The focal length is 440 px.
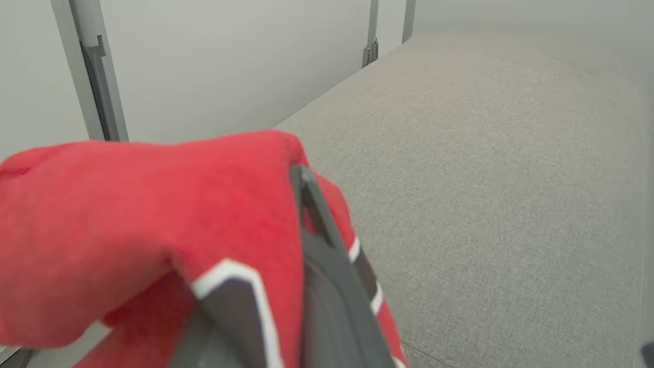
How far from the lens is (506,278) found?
0.45 m

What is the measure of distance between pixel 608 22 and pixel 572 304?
1109mm

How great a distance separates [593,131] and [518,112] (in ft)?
0.36

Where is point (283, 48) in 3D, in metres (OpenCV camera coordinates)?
(-0.109, -0.350, 1.104)

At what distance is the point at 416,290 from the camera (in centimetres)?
43.9

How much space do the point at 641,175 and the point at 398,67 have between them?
47.4 centimetres

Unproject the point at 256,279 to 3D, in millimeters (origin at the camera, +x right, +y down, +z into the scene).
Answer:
(-11, 14, 67)

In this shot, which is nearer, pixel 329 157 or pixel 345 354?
pixel 345 354

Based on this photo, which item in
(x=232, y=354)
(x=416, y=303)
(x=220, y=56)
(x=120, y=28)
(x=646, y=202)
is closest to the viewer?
(x=232, y=354)

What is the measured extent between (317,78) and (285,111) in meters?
0.18

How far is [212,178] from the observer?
0.08 m

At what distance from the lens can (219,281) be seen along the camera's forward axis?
6.5 cm

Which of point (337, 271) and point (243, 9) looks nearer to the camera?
point (337, 271)

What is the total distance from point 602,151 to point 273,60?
0.73 metres

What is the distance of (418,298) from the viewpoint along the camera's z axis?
1.420 feet

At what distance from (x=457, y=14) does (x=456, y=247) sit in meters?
1.11

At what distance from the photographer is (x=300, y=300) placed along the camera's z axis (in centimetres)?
6.9

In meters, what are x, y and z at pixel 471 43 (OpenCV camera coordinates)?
(0.357, -0.347, 1.089)

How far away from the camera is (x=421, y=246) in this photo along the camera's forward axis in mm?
475

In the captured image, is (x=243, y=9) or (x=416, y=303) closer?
(x=416, y=303)

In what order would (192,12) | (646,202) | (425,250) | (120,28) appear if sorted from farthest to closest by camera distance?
(192,12) → (120,28) → (646,202) → (425,250)

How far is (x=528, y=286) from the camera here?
1.444ft

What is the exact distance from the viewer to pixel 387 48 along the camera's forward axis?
5.031 feet
